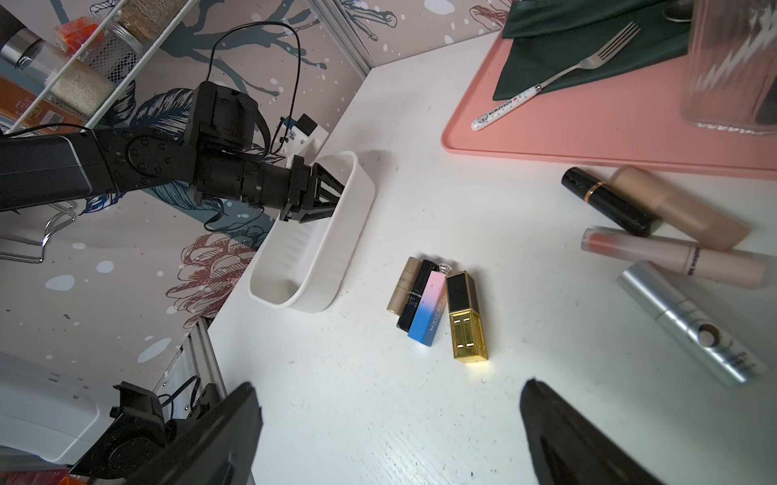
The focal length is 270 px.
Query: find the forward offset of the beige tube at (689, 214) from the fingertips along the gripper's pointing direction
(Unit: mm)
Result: ~118mm
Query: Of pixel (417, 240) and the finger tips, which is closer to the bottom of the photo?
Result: The finger tips
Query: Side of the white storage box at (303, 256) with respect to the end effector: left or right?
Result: Left
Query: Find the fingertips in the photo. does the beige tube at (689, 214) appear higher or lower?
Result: Higher
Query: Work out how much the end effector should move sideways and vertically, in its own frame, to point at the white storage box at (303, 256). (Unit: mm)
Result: Left: 160mm, then down: 158mm
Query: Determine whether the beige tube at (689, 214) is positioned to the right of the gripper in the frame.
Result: Yes
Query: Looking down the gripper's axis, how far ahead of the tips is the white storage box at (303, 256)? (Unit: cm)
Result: ~36.4cm
